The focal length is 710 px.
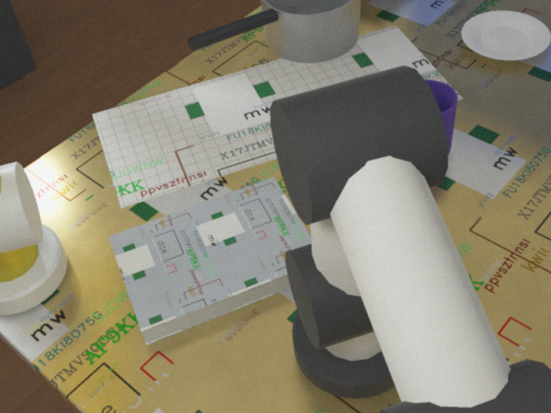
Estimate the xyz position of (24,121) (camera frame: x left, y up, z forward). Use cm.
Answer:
(91.5, 30.9, 256.9)

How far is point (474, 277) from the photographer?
0.88m

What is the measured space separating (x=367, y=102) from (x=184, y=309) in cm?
40.2

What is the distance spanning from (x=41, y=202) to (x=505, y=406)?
758 mm

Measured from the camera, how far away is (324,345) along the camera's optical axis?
2.335ft

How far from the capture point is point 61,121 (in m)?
2.55

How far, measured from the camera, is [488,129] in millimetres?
1058

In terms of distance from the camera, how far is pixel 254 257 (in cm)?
89.0

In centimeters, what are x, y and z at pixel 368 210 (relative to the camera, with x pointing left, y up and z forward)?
(-7.0, -0.3, 53.3)

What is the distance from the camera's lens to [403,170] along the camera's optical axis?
1.789ft

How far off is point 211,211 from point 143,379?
24.3cm

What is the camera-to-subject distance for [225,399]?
0.80 meters

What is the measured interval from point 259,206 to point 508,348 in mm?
356

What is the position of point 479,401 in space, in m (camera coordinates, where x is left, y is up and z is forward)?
(-0.136, -0.130, 0.475)

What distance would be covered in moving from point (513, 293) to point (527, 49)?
0.49 m

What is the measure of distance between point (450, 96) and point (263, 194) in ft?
0.97

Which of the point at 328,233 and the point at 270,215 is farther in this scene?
the point at 270,215

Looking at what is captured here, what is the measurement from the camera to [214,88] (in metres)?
1.18

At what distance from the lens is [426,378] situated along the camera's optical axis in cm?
48.9
